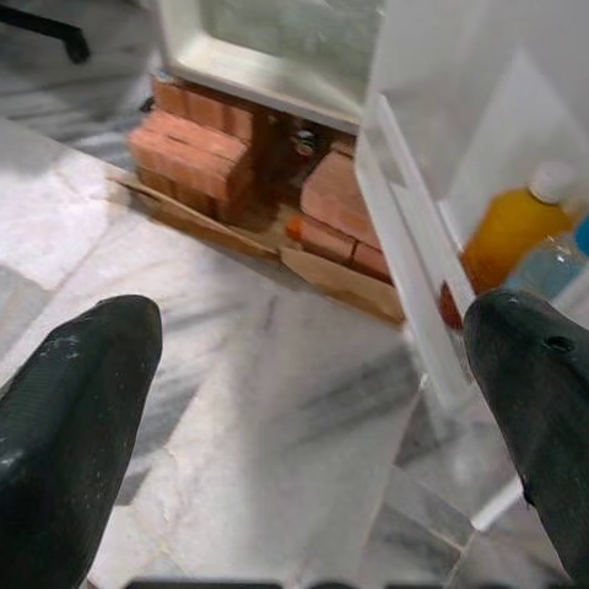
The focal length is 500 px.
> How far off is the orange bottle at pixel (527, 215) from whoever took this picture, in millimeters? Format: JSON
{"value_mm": 377}
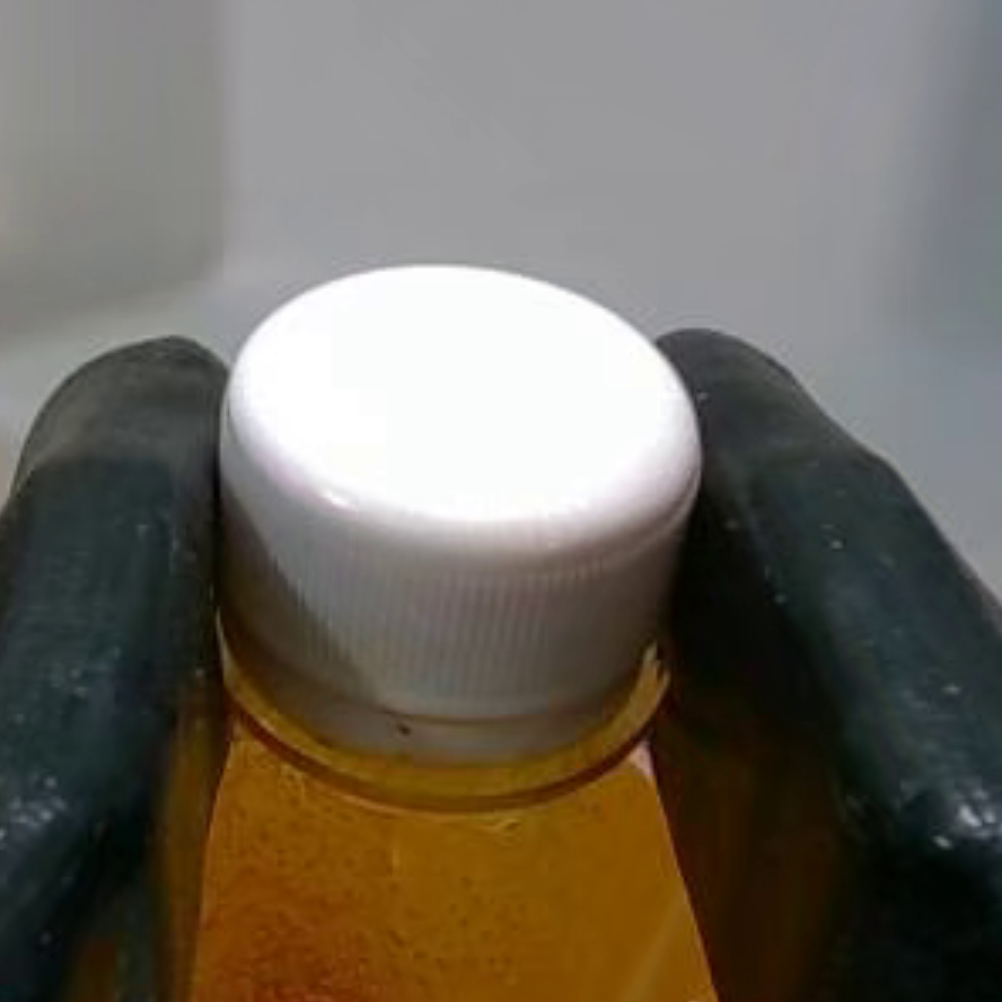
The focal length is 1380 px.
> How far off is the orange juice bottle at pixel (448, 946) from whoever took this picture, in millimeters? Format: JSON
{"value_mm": 90}
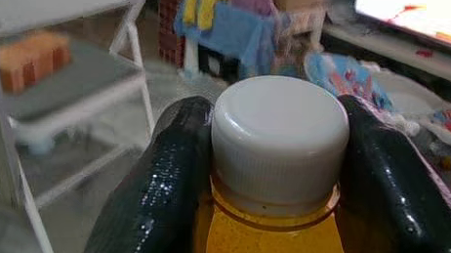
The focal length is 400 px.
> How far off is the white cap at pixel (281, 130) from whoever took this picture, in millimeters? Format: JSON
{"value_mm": 75}
